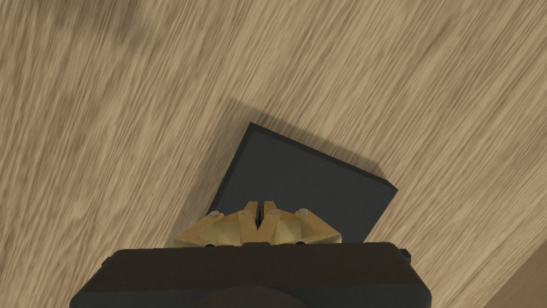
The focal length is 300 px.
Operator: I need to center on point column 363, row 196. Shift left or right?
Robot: Right
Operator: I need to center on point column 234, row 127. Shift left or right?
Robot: Left
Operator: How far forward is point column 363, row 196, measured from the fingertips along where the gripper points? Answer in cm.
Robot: 8.6 centimetres
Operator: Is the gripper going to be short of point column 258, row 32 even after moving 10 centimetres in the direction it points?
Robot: No
